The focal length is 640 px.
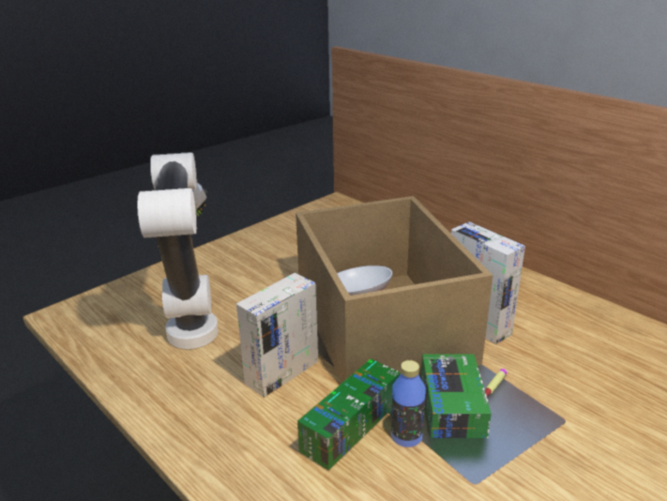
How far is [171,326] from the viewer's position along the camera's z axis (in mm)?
1436

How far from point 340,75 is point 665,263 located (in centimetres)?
105.8

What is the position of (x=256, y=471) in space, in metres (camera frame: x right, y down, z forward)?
(-0.134, 0.385, 1.110)

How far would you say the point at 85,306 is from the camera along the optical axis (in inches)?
62.06

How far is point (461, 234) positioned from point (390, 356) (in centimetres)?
31.9

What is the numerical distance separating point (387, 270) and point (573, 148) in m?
0.51

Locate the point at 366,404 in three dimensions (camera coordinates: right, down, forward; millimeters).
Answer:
(59, 277, 1146)

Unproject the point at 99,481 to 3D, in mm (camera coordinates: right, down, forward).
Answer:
(-725, 718, 1965)

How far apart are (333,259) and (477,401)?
0.56 m

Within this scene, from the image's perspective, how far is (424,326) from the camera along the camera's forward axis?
1.26 metres

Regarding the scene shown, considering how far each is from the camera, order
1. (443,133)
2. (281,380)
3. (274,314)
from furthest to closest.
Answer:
1. (443,133)
2. (281,380)
3. (274,314)

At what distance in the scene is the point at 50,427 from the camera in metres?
2.17

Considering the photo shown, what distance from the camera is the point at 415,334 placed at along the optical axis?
4.142 ft

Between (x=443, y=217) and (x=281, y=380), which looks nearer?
(x=281, y=380)

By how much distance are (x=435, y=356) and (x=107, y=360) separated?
707 mm

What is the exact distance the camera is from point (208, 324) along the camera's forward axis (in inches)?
56.72

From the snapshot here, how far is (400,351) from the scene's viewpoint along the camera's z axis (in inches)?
50.07

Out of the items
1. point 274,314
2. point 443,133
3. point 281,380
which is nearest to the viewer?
point 274,314

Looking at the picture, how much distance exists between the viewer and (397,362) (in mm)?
1284

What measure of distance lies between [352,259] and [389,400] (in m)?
0.47

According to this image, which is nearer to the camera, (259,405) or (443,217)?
(259,405)

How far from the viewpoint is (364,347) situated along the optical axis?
1.24m
